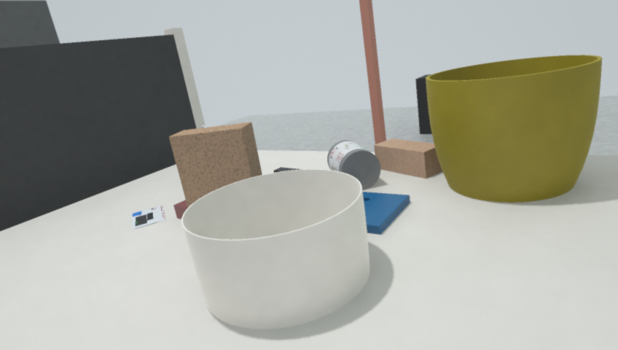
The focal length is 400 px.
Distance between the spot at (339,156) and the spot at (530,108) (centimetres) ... 29.0 centimeters
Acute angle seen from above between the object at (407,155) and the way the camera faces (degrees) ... 32 deg
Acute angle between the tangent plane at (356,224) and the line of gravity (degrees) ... 0 deg
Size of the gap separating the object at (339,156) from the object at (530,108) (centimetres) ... 8.9 centimeters
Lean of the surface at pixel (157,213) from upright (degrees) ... 90 deg
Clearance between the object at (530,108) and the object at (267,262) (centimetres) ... 17.2 centimeters
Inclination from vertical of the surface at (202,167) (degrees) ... 0 deg
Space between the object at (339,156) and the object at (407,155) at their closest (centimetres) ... 2.5 centimeters
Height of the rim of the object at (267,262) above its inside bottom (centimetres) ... 8.7 centimeters
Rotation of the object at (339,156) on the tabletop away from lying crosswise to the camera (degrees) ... 78 deg
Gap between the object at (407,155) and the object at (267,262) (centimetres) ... 23.0 centimeters
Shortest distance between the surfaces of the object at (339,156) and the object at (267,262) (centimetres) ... 14.2 centimeters
